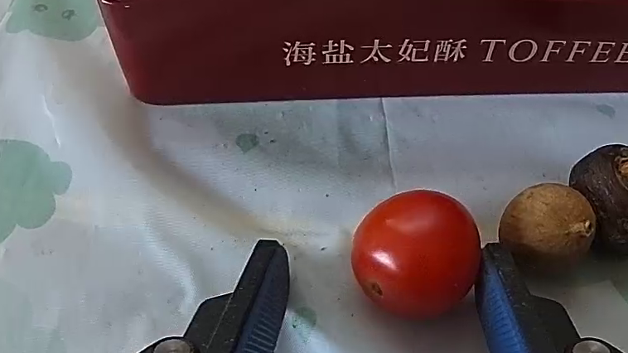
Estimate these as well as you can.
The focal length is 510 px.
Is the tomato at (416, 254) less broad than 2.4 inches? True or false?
True
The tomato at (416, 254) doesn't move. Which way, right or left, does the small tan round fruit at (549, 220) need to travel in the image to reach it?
Left
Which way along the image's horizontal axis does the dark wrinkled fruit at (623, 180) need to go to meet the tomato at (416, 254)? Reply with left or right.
Left
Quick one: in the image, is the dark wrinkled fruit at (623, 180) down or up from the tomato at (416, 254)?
Up
